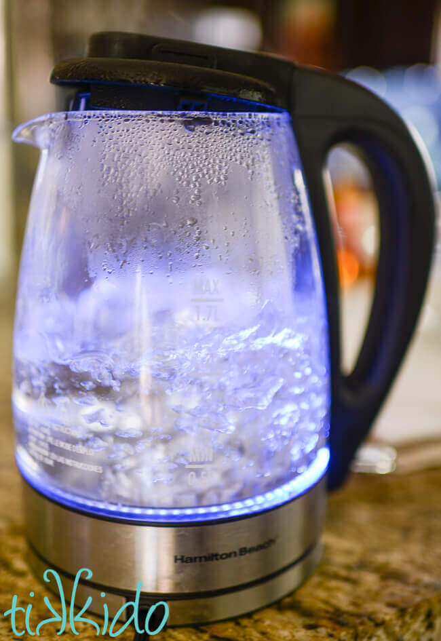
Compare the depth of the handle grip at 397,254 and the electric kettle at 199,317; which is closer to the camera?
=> The electric kettle.
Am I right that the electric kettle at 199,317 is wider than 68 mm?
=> Yes.
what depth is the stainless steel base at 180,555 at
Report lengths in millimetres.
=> ~380 mm.
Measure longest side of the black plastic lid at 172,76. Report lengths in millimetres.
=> ~98 mm.
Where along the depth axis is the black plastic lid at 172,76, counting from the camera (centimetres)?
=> ~35.5 cm.
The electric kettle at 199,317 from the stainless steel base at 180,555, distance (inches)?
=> ~4.1 in.
